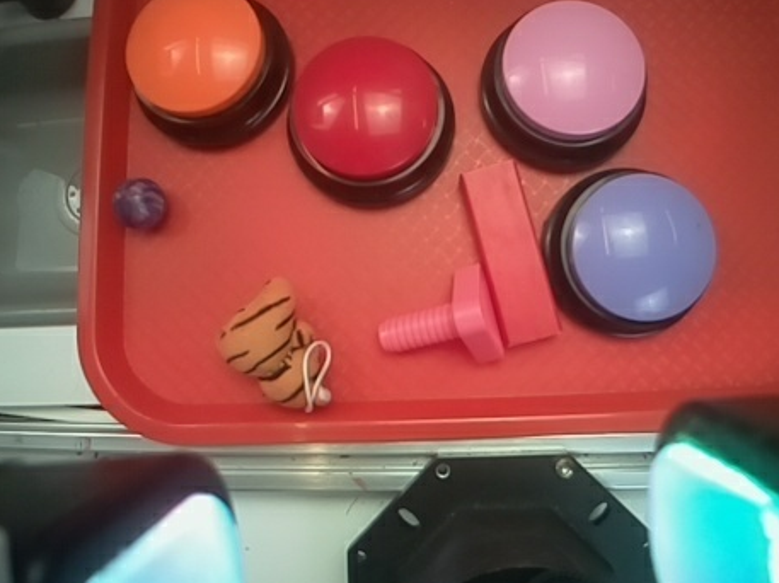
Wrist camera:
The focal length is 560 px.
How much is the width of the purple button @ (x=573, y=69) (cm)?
That'd be about 7.1cm.
